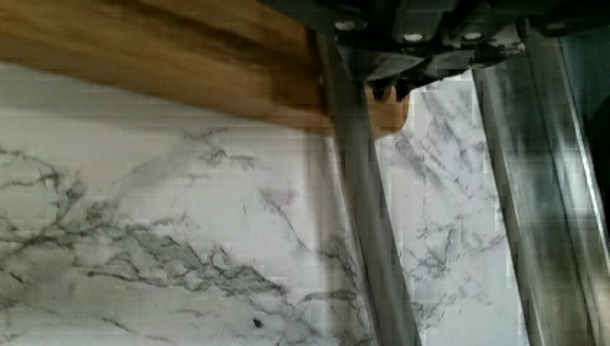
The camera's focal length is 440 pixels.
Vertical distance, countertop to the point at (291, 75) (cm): 2.0
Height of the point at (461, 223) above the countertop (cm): 0.0
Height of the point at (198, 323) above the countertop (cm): 0.0
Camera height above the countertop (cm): 15.8
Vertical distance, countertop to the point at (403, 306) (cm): 4.0
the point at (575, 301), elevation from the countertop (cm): 2.9
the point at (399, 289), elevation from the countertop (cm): 3.9
